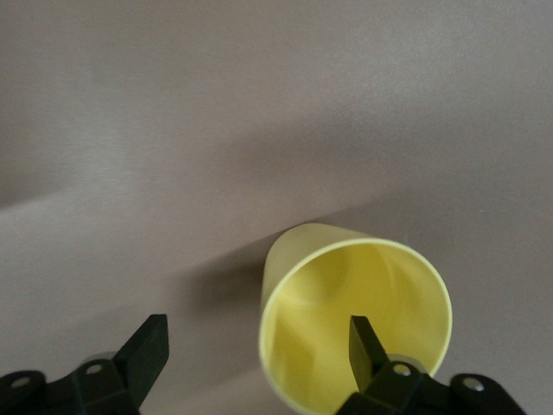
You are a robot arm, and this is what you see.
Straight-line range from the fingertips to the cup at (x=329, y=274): 2.4 in.
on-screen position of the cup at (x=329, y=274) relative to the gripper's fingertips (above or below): Above.
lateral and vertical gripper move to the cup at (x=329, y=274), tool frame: 1.6 in right; 0.8 in up.
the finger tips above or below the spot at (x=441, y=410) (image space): Above.
